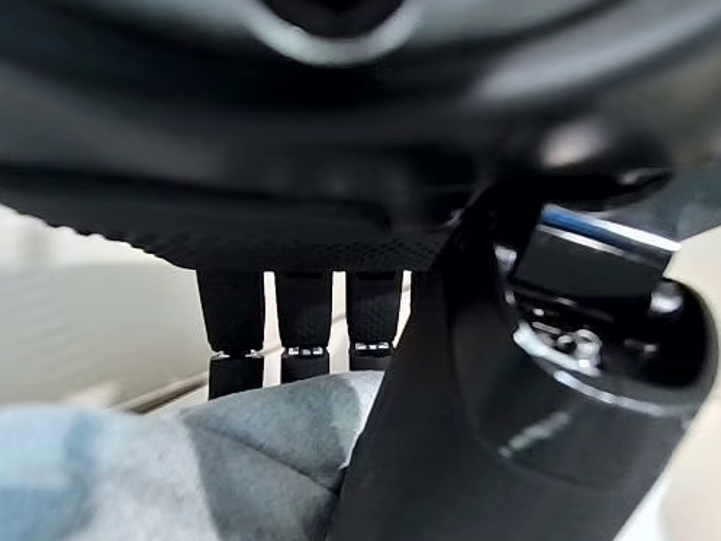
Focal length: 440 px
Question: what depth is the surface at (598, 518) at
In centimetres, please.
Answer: 6.1 cm

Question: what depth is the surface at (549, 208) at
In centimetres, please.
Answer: 6.6 cm

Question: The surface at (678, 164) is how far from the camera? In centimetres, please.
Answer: 6.3 cm

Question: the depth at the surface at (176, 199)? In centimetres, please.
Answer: 6.5 cm

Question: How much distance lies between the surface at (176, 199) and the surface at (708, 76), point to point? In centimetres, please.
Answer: 6.8 cm

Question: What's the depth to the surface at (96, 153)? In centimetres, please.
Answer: 5.7 cm

